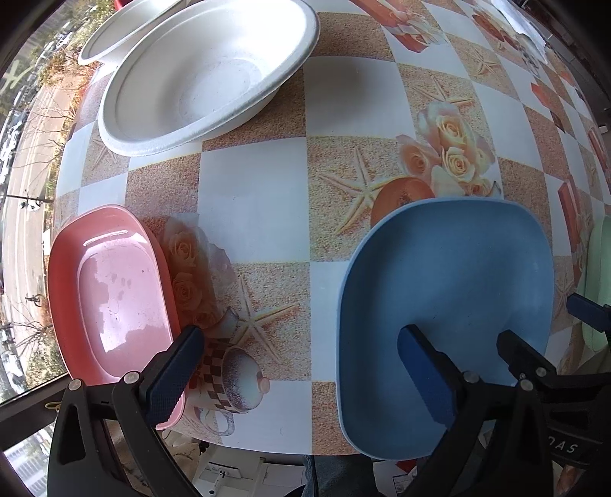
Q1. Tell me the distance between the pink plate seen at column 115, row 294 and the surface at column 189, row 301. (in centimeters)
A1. 7 cm

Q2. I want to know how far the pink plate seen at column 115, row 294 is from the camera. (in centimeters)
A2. 14 cm

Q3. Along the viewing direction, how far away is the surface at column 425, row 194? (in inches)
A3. 5 in

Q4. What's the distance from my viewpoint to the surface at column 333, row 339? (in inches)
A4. 5 in

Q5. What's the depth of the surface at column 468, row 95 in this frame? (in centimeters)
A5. 12 cm

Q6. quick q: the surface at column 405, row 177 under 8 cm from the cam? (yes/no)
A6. no

